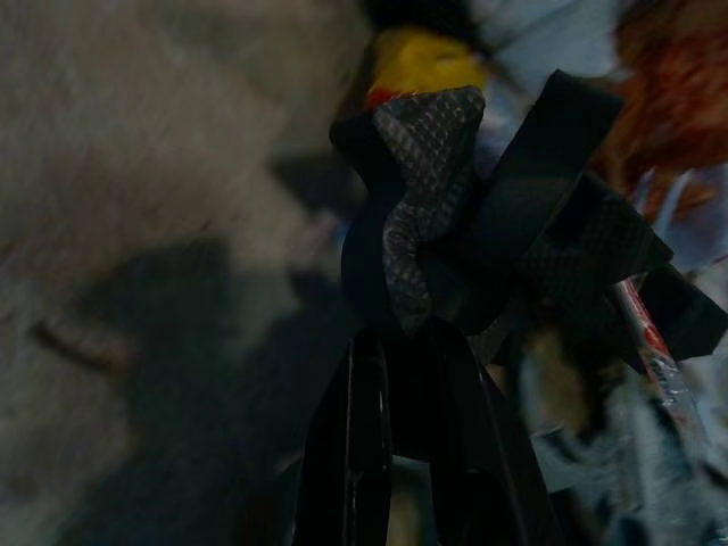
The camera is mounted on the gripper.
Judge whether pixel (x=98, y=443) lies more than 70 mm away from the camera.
Yes.
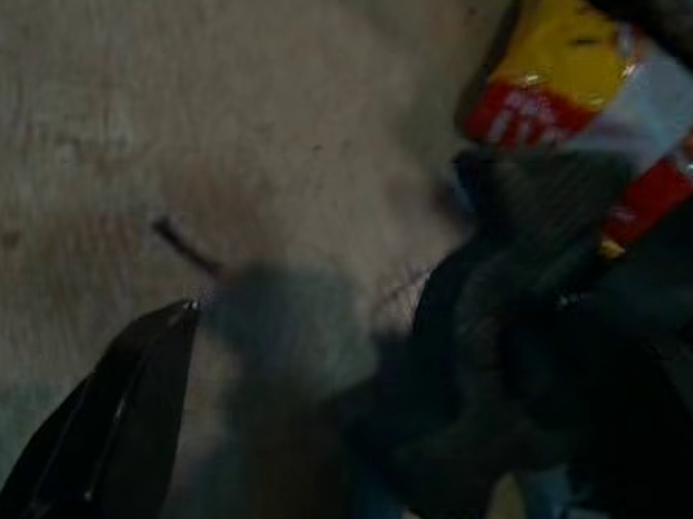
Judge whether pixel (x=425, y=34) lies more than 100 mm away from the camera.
Yes.
